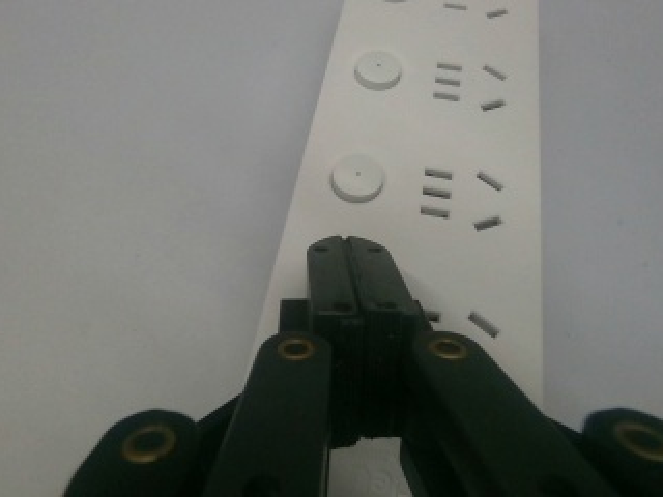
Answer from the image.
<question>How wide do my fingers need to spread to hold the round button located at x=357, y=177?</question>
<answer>1.5 centimeters</answer>
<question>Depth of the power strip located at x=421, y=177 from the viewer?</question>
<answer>13.2 centimeters</answer>
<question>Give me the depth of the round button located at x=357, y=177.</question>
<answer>13.0 centimeters</answer>
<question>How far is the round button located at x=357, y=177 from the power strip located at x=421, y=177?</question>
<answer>1.9 centimeters</answer>
